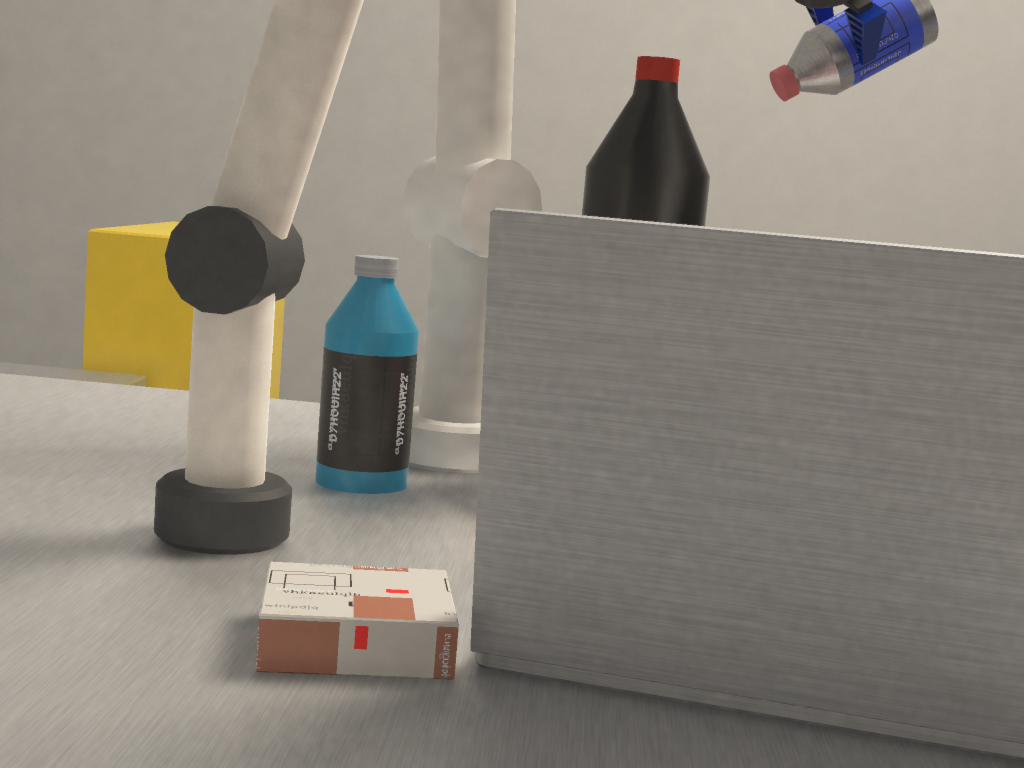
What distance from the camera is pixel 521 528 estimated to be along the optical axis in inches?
24.29

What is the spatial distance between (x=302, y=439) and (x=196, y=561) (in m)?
0.362

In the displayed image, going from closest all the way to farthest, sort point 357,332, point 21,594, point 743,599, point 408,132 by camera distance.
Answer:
point 743,599 → point 21,594 → point 357,332 → point 408,132

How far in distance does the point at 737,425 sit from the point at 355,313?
42.7 centimetres

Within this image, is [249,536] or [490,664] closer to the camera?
[490,664]

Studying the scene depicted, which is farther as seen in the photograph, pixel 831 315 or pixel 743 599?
pixel 743 599

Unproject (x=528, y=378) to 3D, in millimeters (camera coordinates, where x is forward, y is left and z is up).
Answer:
(599, -7, 2)

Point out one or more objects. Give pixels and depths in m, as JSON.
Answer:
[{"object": "laptop", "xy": [756, 474], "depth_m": 0.583}, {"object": "box", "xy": [357, 621], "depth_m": 0.615}]

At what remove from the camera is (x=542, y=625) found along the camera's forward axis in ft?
2.054

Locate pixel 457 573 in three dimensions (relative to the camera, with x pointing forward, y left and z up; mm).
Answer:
(790, 31, -106)

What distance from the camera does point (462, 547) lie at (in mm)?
846

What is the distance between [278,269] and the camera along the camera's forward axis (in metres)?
0.782

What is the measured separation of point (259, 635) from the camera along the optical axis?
0.611 metres

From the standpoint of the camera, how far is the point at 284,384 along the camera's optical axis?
440.4 cm

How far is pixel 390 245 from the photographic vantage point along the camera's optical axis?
431.5cm

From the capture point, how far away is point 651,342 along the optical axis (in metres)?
0.581

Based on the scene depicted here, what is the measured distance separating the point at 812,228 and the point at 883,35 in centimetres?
301.1

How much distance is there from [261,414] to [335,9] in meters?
0.228
